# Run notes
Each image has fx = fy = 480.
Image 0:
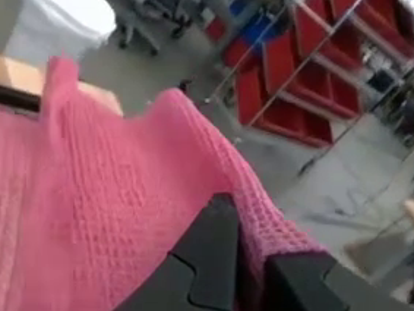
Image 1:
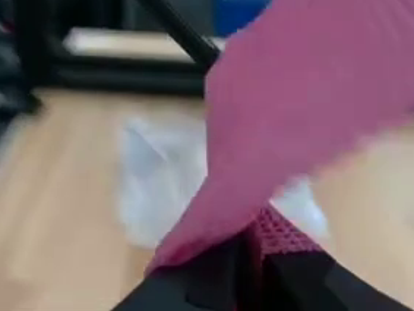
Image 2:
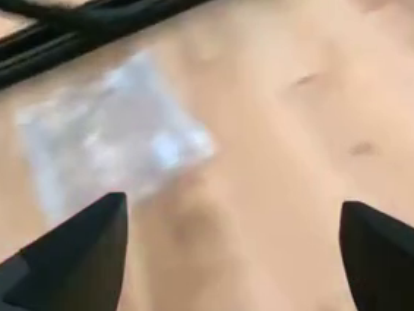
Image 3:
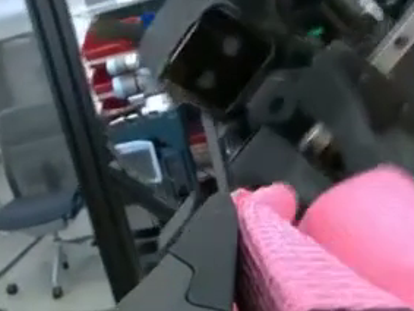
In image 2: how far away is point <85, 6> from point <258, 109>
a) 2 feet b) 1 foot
b) 1 foot
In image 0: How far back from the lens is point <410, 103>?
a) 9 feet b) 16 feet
b) 16 feet
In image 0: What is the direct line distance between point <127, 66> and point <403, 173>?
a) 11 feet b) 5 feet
a) 11 feet
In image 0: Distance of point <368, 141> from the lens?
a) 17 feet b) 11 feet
a) 17 feet
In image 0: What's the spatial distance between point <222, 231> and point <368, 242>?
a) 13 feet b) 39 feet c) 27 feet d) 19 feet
a) 13 feet
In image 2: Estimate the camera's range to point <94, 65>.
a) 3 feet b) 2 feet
b) 2 feet
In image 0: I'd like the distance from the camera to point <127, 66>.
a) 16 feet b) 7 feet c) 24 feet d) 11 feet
d) 11 feet
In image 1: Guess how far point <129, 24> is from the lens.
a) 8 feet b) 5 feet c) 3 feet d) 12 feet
a) 8 feet
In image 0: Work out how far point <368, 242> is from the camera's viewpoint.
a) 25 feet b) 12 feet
b) 12 feet
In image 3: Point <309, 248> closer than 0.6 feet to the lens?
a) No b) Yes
b) Yes
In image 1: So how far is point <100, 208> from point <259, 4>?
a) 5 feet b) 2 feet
a) 5 feet
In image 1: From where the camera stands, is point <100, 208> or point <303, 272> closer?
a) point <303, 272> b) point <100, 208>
a) point <303, 272>
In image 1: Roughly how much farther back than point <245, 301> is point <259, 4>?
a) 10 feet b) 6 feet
b) 6 feet
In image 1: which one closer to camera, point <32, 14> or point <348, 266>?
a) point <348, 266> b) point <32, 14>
a) point <348, 266>
